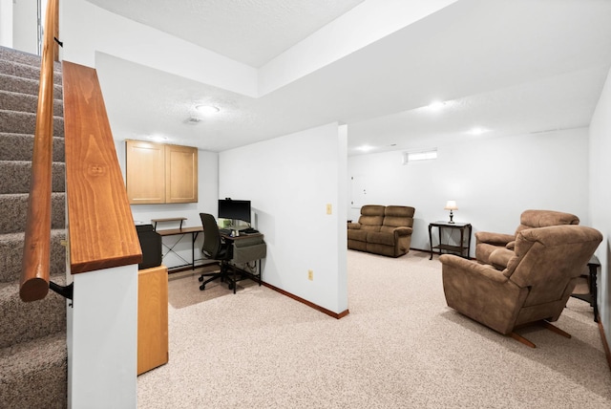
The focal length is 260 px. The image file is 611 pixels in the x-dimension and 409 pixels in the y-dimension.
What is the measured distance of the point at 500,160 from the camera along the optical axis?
4.91 meters

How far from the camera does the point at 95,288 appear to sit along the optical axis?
0.59 m

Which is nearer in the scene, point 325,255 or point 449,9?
point 449,9

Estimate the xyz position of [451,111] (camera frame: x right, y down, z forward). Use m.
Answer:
(1.85, -1.18, 3.33)

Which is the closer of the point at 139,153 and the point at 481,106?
the point at 481,106

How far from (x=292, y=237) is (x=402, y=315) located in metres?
1.60

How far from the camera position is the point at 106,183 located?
0.71 meters

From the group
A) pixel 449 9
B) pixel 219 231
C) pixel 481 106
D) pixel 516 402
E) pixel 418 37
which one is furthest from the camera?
pixel 219 231

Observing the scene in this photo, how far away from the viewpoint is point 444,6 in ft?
3.90

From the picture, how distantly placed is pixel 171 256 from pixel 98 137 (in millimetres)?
4383

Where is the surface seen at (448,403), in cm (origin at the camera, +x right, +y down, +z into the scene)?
(92, 129, 170)

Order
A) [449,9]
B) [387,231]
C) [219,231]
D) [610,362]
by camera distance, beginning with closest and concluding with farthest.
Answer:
1. [449,9]
2. [610,362]
3. [219,231]
4. [387,231]

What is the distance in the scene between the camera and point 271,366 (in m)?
2.08

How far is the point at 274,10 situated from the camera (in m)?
1.57

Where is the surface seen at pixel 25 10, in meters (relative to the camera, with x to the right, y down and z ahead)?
(-3.78, -2.62, 3.54)

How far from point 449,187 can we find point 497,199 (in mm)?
888

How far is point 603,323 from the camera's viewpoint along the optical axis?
7.91 feet

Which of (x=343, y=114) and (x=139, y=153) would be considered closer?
(x=343, y=114)

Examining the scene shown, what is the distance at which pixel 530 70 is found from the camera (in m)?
1.78

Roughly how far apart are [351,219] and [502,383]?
550 cm

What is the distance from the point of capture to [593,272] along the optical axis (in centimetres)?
269

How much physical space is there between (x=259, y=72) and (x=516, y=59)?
72.4 inches

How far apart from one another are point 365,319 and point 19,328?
2.66 meters
